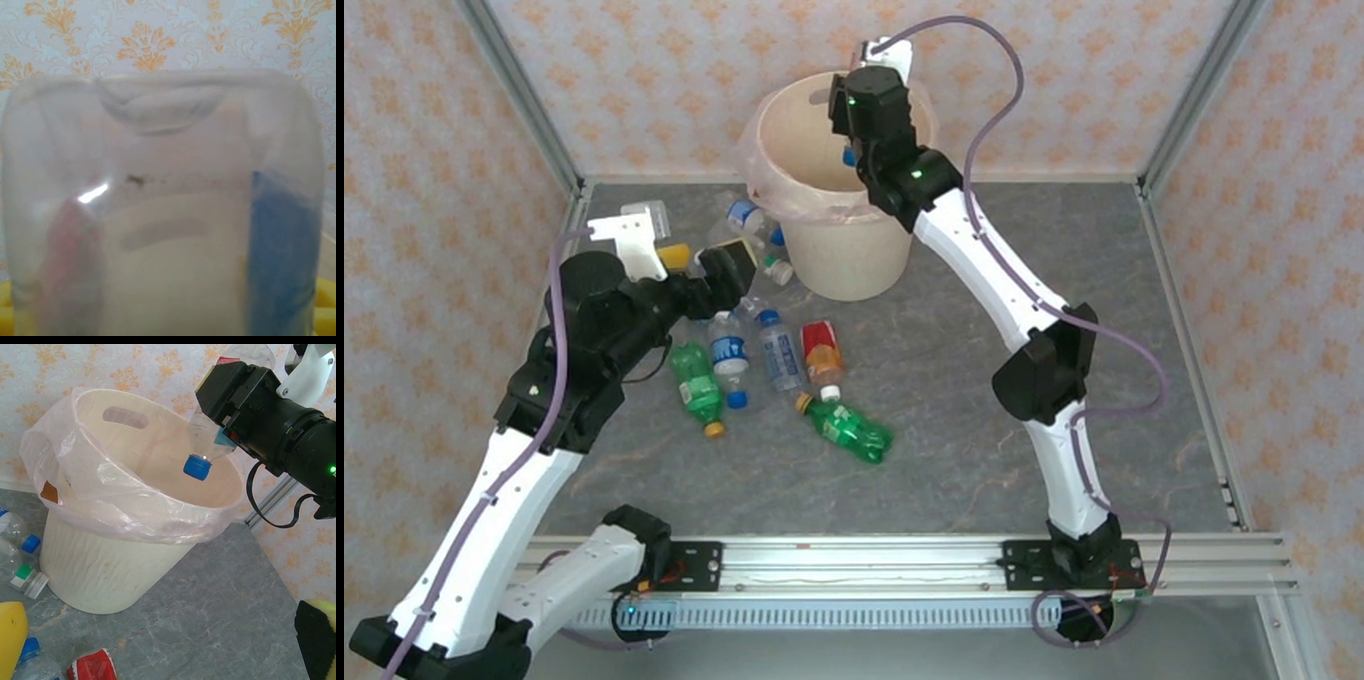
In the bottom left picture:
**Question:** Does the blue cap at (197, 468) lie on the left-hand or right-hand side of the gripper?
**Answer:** From what I can see, right.

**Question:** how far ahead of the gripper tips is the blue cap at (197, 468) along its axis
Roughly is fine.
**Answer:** 25 centimetres.

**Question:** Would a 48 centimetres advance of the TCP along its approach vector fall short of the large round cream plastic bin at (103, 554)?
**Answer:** no

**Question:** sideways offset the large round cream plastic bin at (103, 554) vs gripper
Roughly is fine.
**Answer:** It comes to 7 centimetres left.

